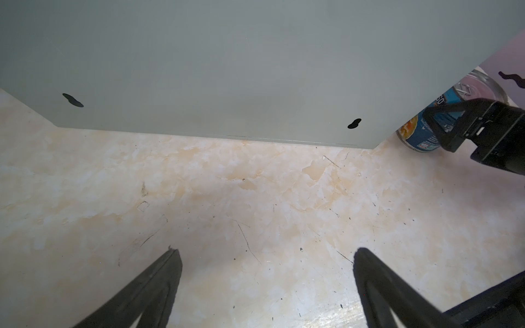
What lateral correction lines the TCP up with the dark-labelled can (centimeters)? Just the number. Use signs: + is right.
=> +26.7
In gripper-forward terms, how far away is the dark-labelled can from the tips (centimeters)? Just the number.
=> 23.5
